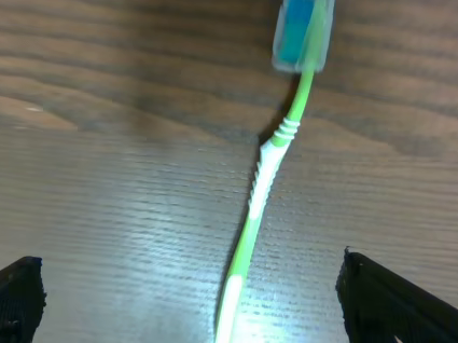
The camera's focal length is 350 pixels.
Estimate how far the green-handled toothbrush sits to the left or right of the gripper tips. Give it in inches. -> right 2.1 inches
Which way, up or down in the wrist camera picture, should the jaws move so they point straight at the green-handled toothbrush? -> up
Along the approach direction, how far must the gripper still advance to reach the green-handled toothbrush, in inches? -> 3.6 inches
